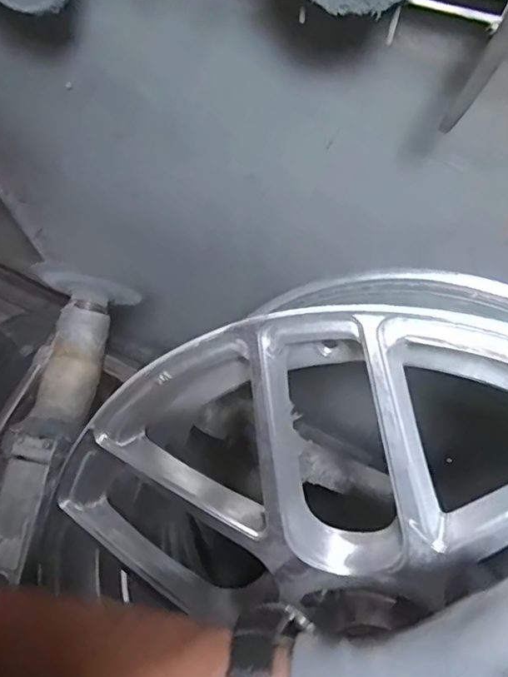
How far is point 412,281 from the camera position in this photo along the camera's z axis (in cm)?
51.8

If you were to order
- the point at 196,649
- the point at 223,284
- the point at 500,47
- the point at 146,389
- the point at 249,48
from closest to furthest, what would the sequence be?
1. the point at 196,649
2. the point at 500,47
3. the point at 146,389
4. the point at 249,48
5. the point at 223,284

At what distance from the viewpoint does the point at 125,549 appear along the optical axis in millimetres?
428

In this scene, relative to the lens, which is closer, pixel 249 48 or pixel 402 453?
pixel 402 453

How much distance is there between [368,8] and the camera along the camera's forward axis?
0.289 meters

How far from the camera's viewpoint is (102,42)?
1.576 feet

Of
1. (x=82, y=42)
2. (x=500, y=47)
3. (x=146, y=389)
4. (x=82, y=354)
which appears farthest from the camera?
(x=82, y=354)

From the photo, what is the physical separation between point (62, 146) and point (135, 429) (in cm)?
43.4

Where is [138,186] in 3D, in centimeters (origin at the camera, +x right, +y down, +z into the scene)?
(-14.7, -19.3, 66.9)

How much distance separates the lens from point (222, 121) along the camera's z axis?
526mm

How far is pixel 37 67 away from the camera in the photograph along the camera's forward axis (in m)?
0.533

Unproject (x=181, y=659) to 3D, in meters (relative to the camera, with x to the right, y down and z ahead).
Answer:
(-0.034, 0.145, 0.254)

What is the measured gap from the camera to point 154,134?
0.590m

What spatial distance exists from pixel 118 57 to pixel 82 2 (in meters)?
0.064

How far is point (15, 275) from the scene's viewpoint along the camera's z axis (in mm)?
1418

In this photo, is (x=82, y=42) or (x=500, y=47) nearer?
(x=500, y=47)

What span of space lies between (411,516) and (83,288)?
0.449m

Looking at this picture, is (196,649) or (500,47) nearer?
(196,649)

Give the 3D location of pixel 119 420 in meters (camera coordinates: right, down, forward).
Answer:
(-0.100, 0.061, 0.399)

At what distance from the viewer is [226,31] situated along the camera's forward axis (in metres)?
0.417

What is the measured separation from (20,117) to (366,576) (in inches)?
24.27

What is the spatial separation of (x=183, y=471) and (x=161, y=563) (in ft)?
0.240

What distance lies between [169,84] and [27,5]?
0.163m
